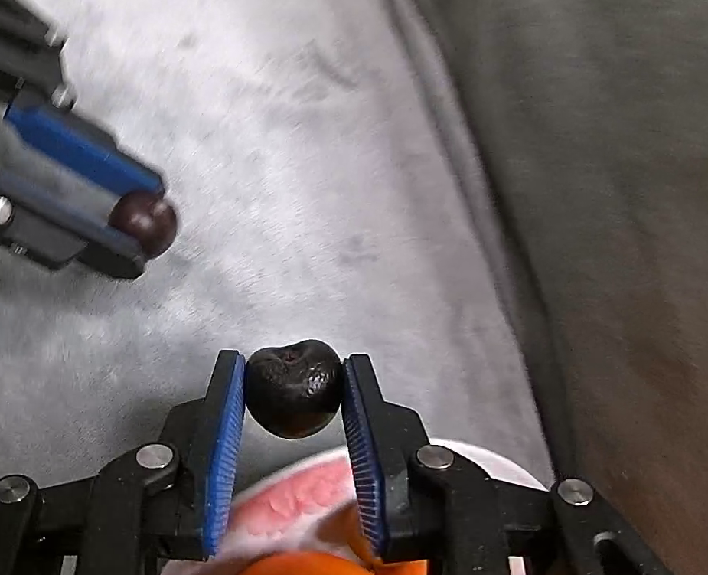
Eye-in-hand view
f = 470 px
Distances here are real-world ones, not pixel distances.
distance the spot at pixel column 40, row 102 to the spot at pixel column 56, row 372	114 millimeters.
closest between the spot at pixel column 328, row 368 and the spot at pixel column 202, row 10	The spot at pixel column 328, row 368.
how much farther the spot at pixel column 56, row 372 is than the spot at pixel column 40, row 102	46 millimeters.
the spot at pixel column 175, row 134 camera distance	214 millimeters.
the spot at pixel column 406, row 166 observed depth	245 millimeters.
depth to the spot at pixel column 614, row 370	166 millimeters.
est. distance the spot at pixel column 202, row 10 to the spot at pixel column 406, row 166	154 millimeters.
